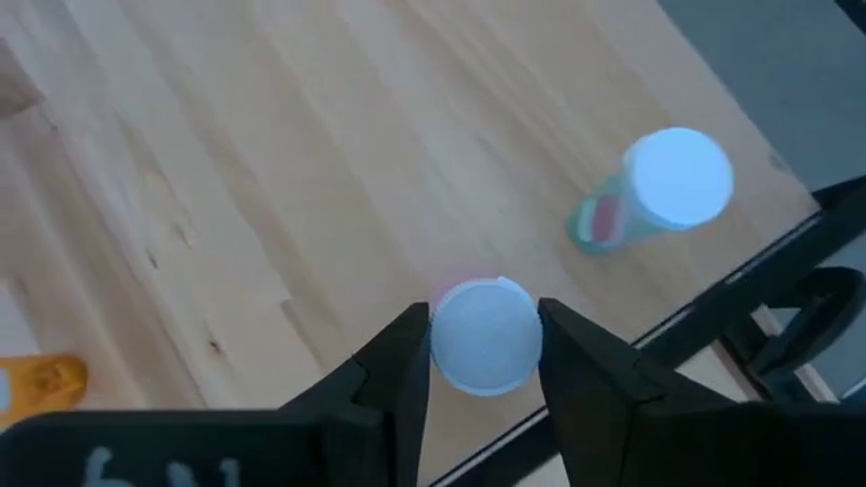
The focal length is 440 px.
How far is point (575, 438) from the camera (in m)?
0.080
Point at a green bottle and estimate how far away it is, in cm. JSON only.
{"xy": [652, 190], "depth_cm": 11.1}
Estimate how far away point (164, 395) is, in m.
0.298
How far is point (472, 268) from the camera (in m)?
0.167
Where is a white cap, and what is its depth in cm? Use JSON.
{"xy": [485, 334], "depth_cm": 9.7}
